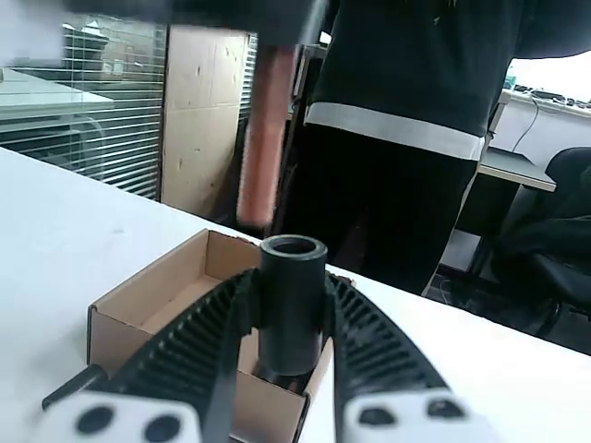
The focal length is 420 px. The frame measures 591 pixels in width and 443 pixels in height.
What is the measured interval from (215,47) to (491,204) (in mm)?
1221

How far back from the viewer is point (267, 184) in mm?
108

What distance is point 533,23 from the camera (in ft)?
2.662

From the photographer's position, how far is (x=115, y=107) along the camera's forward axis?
3.242ft

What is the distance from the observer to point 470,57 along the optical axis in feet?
2.506

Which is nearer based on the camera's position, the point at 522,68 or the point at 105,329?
the point at 105,329

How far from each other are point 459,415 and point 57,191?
22.19 inches

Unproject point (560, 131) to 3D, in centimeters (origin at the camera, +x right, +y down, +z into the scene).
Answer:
(112.7, -39.7, 183.6)

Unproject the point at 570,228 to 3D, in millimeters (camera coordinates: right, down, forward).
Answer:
(1002, 25, 1576)

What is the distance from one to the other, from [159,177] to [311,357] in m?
1.112

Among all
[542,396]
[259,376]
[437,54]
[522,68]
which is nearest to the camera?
[259,376]

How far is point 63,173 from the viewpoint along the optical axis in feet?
1.878

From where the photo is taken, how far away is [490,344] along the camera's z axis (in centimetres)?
43.1

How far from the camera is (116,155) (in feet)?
3.360

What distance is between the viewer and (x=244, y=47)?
140.4 cm

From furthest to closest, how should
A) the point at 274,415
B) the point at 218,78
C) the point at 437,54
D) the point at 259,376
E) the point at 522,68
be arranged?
the point at 522,68
the point at 218,78
the point at 437,54
the point at 259,376
the point at 274,415

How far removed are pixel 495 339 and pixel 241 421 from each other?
303mm

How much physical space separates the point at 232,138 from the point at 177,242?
107.0 cm

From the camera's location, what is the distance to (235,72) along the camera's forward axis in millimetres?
1396

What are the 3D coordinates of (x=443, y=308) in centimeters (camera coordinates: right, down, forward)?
(16.0, 10.0, 47.9)

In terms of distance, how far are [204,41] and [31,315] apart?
103.6 centimetres

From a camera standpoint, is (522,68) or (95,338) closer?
(95,338)

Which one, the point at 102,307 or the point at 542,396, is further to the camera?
the point at 542,396
